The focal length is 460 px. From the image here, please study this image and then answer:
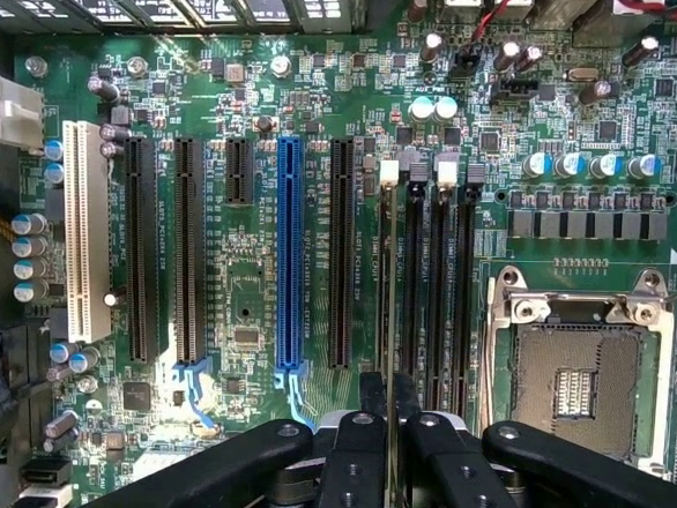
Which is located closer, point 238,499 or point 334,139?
point 238,499

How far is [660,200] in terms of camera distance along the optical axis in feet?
0.569

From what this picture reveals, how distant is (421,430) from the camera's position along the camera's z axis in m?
0.106

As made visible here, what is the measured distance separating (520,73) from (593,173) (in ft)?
0.158

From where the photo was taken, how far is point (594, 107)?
0.173 m

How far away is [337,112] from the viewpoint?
0.588ft

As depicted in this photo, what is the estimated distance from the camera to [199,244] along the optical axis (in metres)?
0.182

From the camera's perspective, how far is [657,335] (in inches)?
6.98

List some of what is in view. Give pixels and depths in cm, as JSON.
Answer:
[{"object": "pale clip", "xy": [387, 176], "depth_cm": 16.1}]

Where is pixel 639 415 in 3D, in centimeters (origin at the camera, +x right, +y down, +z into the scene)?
(12.3, 6.6, 18.0)

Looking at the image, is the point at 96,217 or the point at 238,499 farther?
the point at 96,217

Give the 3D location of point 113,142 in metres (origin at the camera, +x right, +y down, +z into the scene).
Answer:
(-0.087, -0.043, 0.177)

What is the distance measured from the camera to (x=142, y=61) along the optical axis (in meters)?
0.181

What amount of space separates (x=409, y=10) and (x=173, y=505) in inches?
6.80

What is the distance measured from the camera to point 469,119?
176mm

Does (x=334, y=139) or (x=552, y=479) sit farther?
(x=334, y=139)

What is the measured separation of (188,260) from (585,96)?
16.5 cm

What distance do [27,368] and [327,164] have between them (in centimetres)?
14.3
